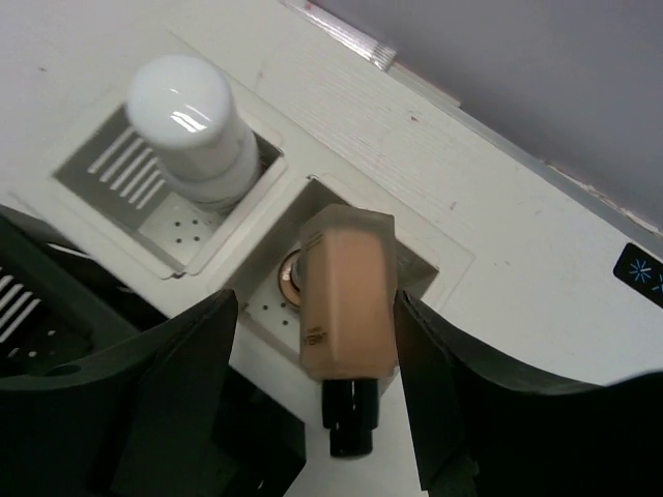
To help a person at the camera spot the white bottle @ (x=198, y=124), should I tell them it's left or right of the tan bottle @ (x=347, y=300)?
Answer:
left
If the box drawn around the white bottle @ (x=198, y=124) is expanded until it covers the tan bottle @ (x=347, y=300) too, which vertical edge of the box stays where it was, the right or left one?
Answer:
left
